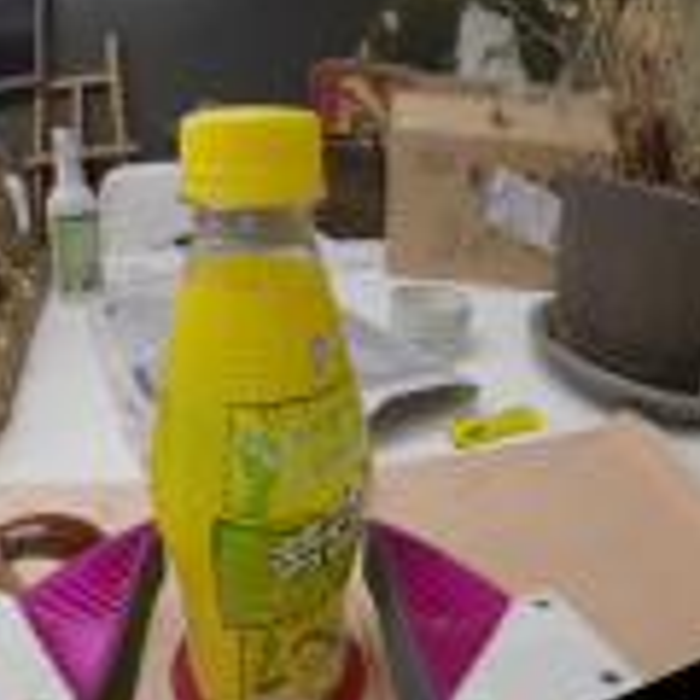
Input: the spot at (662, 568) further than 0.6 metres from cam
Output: no
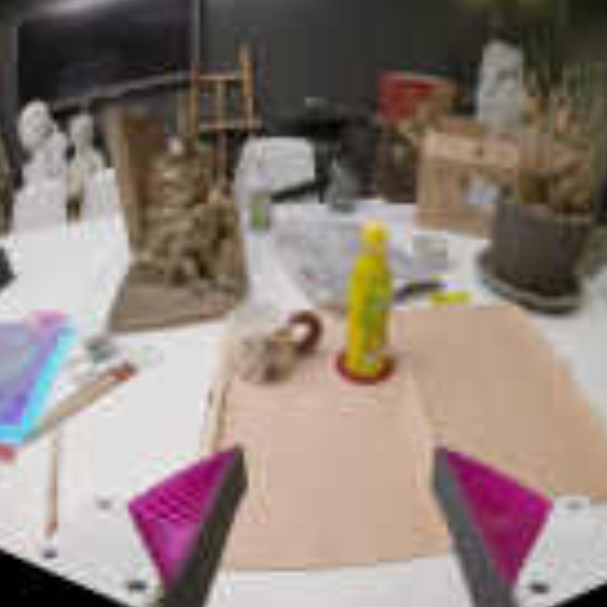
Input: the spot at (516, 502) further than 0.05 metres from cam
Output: yes
